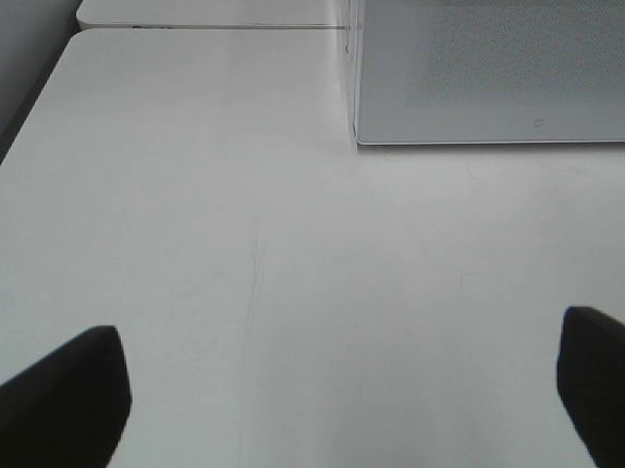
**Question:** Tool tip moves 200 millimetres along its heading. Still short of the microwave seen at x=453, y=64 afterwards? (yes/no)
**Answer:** yes

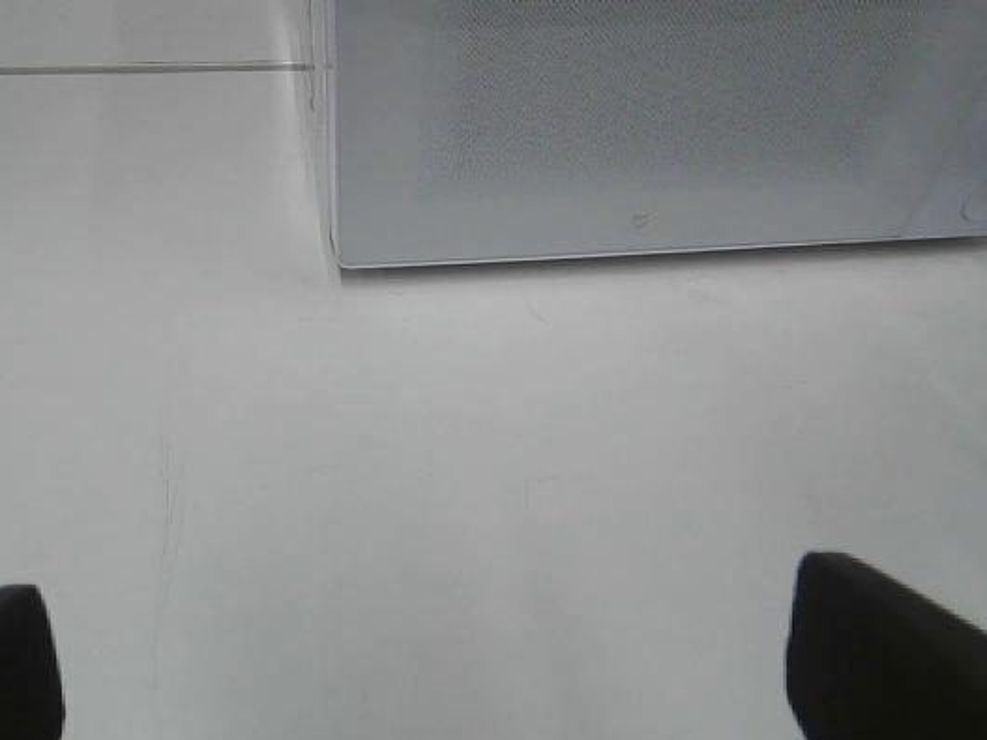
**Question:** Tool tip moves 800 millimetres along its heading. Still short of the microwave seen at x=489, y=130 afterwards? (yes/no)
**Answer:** no

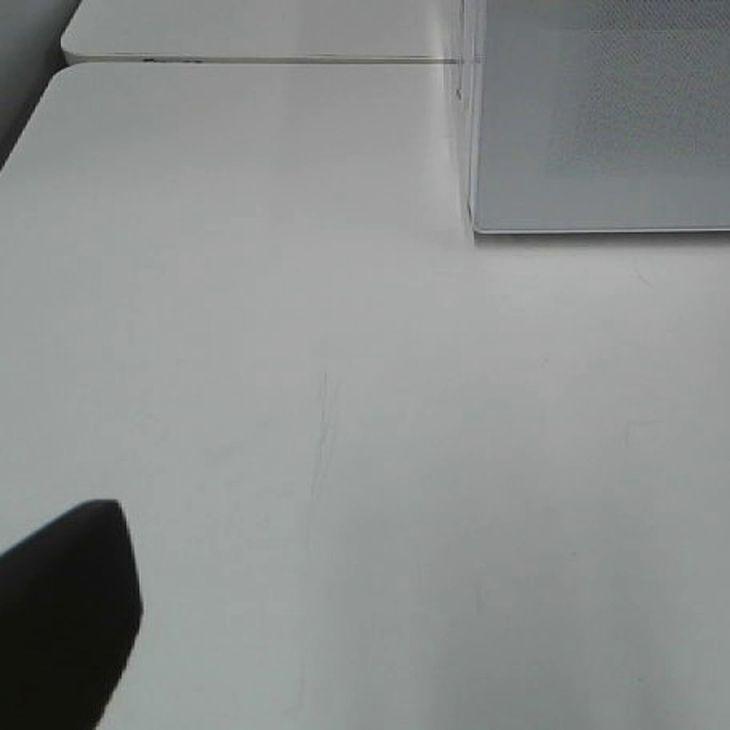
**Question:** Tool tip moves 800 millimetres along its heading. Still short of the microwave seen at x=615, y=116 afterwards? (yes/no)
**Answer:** no

